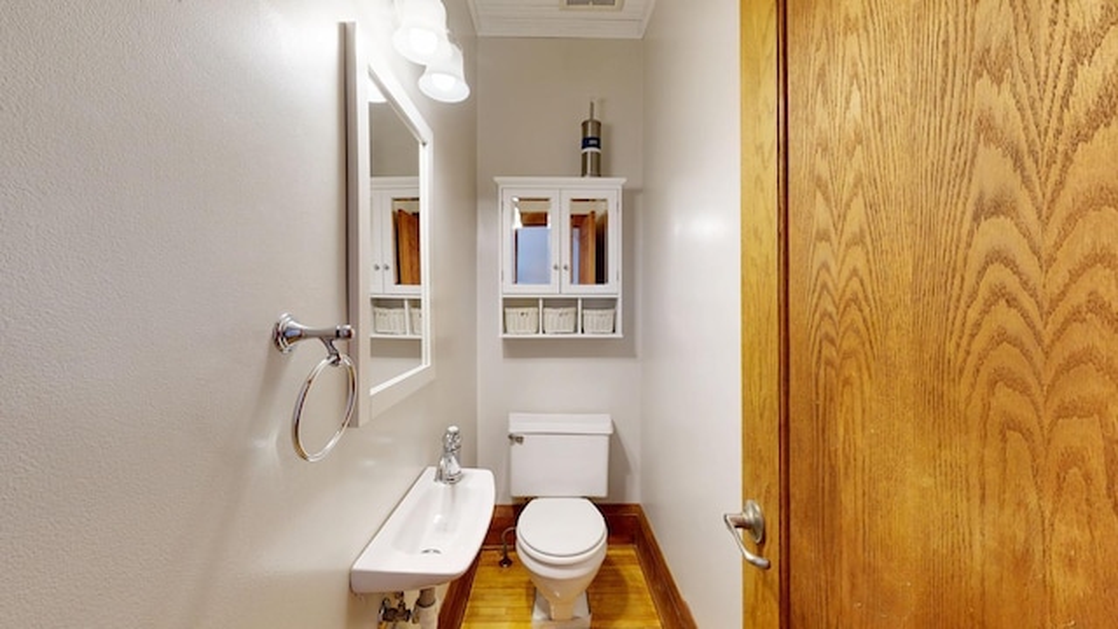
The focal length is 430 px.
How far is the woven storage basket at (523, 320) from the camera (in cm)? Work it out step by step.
Edges: (503, 320), (539, 321)
True span ≈ 17.6 cm
Apparent span = √((539 − 503)² + (321 − 320)²) = 36 px
Depth = focal length × true span ÷ apparent span = 430 × 17.6 ÷ 36 = 210.2 cm
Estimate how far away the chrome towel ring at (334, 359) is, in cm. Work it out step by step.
Edges: (288, 314), (300, 458)
True span ≈ 22.6 cm
Apparent span = √((300 − 288)² + (458 − 314)²) = 144 px
Depth = focal length × true span ÷ apparent span = 430 × 22.6 ÷ 144 = 67.5 cm
